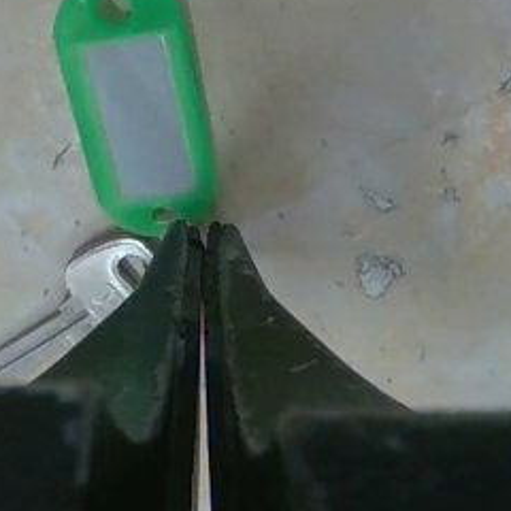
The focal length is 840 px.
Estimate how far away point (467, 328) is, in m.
0.15
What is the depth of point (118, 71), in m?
0.14
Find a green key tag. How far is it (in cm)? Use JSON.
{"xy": [122, 30], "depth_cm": 13.9}
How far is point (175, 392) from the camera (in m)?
0.08
